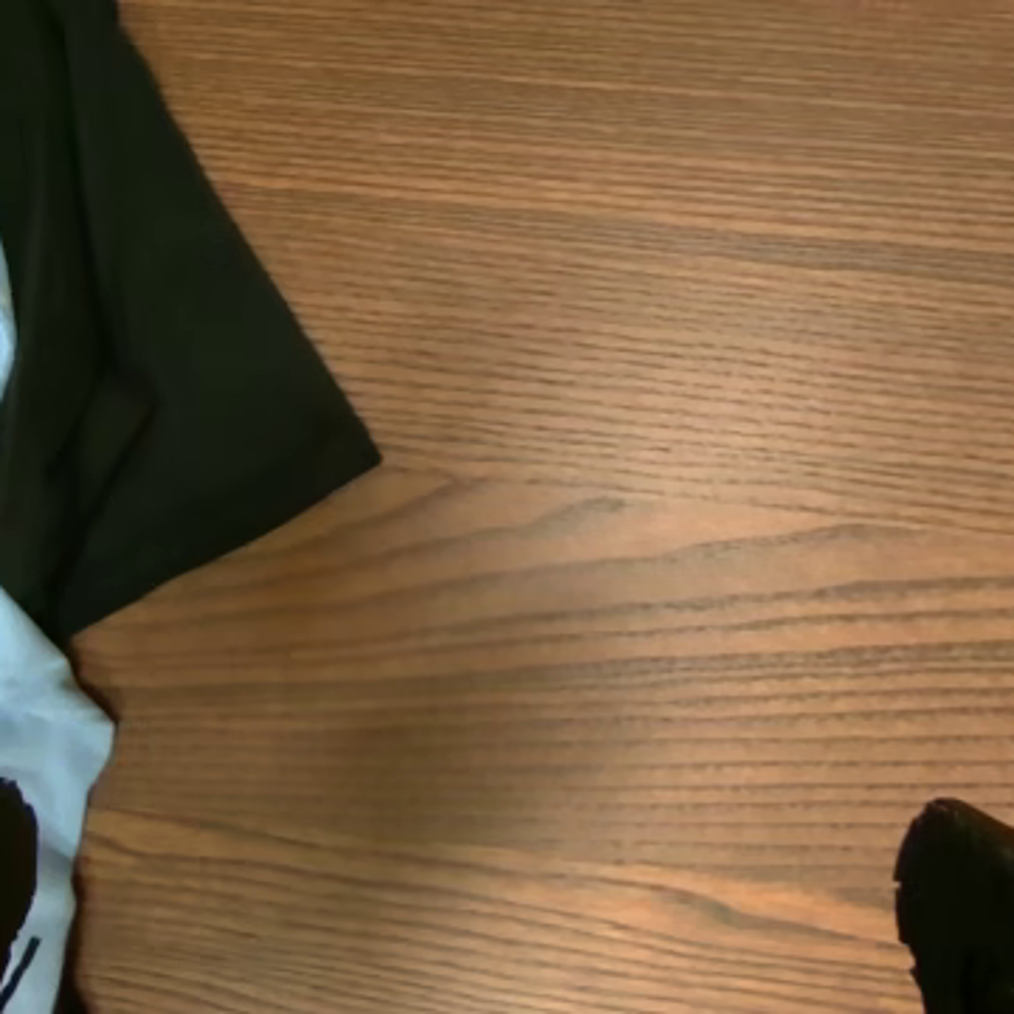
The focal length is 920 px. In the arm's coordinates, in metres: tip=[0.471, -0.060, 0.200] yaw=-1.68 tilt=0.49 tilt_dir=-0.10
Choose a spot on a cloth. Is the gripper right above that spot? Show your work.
Cloth: at (178, 435)
Where the gripper would land: (473, 634)
Gap right in the image ≈ -0.097 m
Gap up in the image ≈ 0.064 m
Image right, in the arm's axes = (cos(yaw), sin(yaw)) = (cos(-1.68), sin(-1.68)) = (-0.109, -0.994)
Image up, in the arm's axes = (-sin(yaw), cos(yaw)) = (0.994, -0.109)
Move = gap right × image right + gap up × image up = -0.097 × (-0.109, -0.994) + 0.064 × (0.994, -0.109) = (0.074, 0.089) m
New position = tip + move = (0.471, -0.060) + (0.074, 0.089) = (0.545, 0.029) m
Length of the move = √(0.074² + 0.089²) = 0.116 m
Lined up (within 0.02 m)? 0.116 ≥ 0.02, so no
